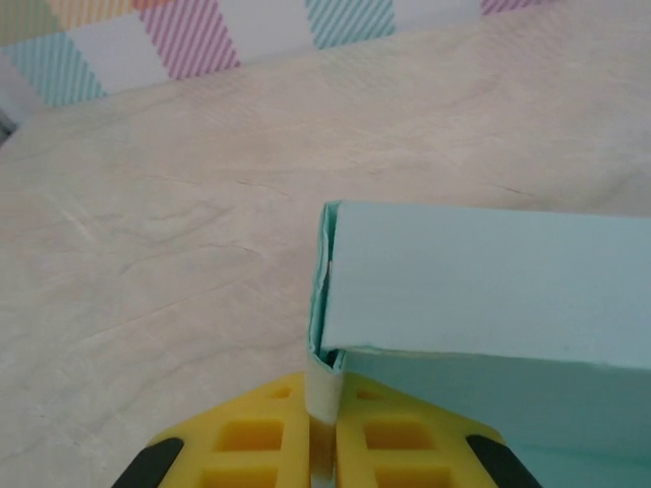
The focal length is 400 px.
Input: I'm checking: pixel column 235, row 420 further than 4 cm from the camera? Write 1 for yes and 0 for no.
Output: 1
